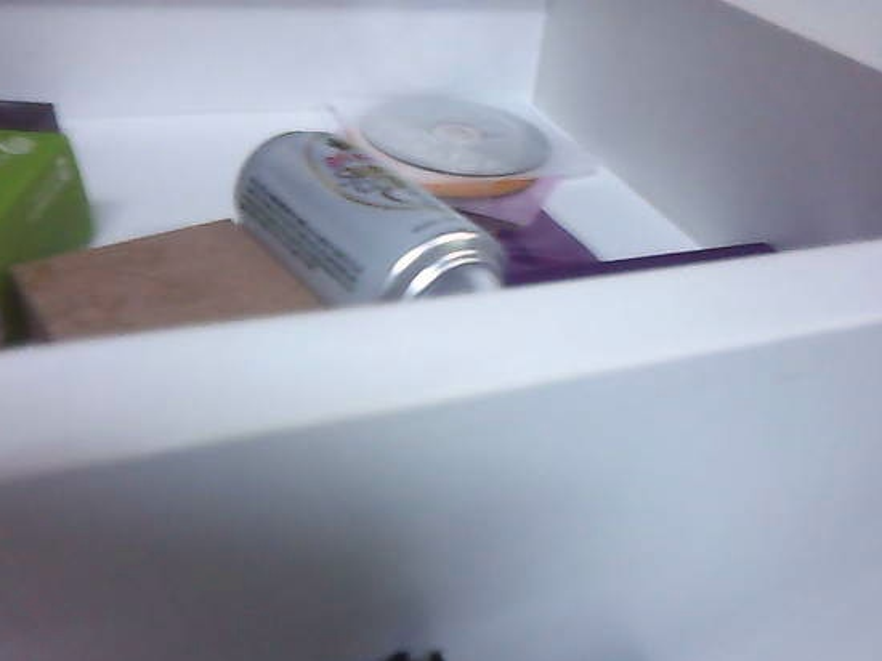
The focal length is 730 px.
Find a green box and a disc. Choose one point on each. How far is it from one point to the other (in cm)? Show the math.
Green box: at (28, 209), depth ~ 26.6 cm
Disc: at (440, 135), depth ~ 46.0 cm
Offset across the image ~ 16.6 cm
Depth offset = 46.0 - 26.6 = 19.4 cm
Distance = sqrt(offset across the image**2 + depth offset**2) = sqrt(16.6**2 + 19.4**2) = 25.5 cm
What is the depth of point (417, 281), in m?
0.238
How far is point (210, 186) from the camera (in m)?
0.386
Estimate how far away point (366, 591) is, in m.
0.086
